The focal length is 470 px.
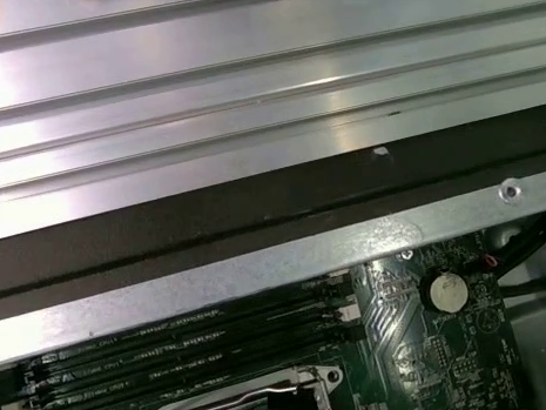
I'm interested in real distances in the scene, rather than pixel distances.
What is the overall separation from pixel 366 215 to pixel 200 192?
2.8 centimetres

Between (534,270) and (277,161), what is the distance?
15.6 cm

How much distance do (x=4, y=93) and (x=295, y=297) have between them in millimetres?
184

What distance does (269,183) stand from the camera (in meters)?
0.075

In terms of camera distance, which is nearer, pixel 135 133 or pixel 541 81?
pixel 135 133

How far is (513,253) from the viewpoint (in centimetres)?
25.1

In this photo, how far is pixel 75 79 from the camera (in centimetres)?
25.0

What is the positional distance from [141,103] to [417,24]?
168 mm

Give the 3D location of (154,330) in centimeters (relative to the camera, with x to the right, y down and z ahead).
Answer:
(-5.5, 5.8, 21.1)

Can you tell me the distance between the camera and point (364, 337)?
8.10 inches

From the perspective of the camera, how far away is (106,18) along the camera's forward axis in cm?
25.7

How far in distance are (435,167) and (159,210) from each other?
0.152ft

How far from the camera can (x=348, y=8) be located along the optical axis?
278 mm

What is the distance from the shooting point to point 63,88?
0.813 ft

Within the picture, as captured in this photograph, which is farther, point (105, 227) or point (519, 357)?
point (519, 357)

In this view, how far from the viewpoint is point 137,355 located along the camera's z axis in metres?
0.208

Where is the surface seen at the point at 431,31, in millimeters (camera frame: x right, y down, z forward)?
(95, -104, 284)

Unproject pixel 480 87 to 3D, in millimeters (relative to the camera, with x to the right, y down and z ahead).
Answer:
(124, -70, 282)

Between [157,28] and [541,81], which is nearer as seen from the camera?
[157,28]

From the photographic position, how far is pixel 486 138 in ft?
0.268

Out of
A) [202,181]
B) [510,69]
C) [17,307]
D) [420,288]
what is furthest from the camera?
[510,69]

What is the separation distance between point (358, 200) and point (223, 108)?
7.61 inches

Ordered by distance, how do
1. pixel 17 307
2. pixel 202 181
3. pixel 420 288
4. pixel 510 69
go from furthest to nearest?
pixel 510 69, pixel 202 181, pixel 420 288, pixel 17 307
